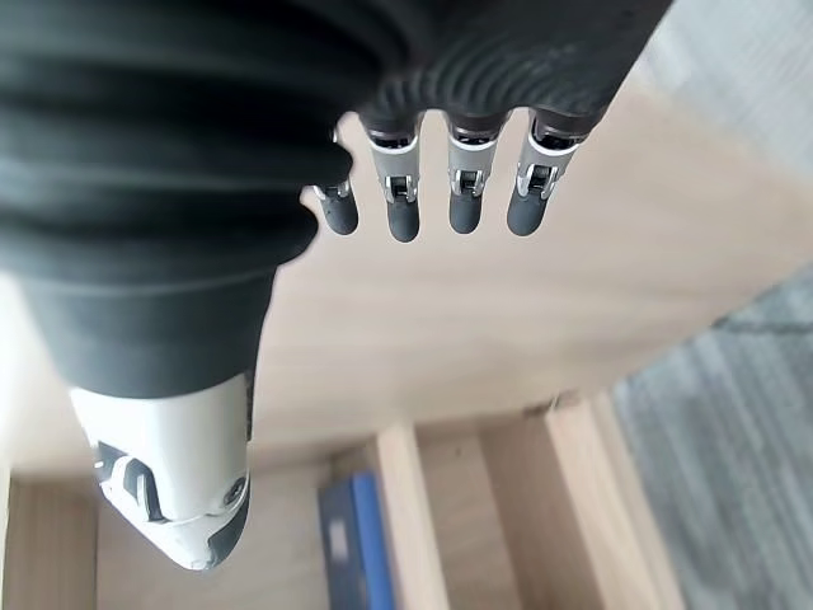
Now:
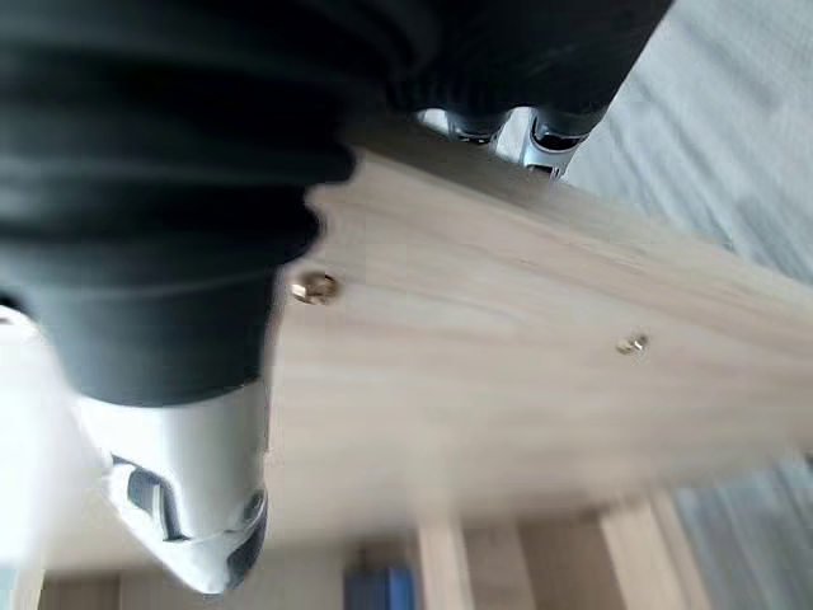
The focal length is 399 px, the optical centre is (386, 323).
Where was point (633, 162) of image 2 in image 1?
hidden
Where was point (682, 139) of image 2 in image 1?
hidden
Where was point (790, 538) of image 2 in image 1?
[706, 416]
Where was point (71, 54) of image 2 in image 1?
on the gripper
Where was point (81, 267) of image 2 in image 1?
on the gripper
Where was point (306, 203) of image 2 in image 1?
on the gripper
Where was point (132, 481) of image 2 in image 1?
on the gripper
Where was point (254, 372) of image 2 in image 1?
on the gripper
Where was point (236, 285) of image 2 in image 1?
on the gripper
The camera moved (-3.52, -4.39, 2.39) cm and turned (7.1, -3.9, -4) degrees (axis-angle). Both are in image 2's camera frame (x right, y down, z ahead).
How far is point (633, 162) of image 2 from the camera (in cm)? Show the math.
Same point in image 1: hidden, so can't triangulate
Estimated depth: about 85.0 cm
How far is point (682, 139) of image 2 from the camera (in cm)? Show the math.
Same point in image 1: hidden, so can't triangulate
Estimated depth: about 76.7 cm
